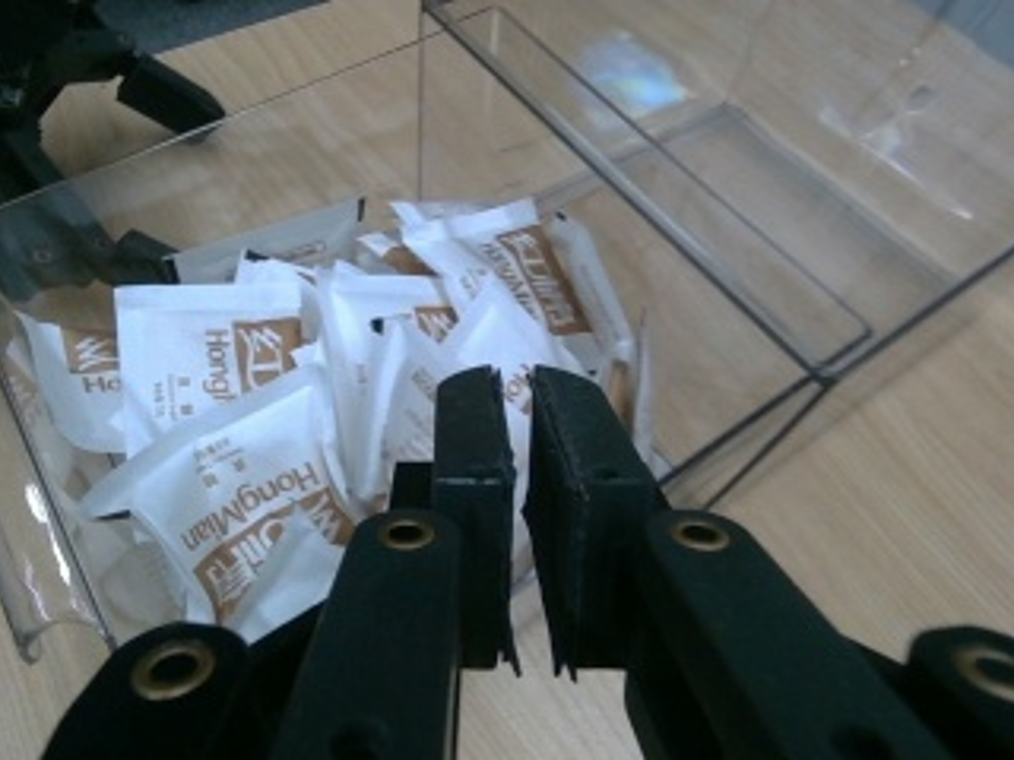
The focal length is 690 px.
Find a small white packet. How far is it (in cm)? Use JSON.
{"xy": [210, 337], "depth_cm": 18.8}
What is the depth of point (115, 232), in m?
0.197
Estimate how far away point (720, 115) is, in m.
0.348
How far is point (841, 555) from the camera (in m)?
0.234
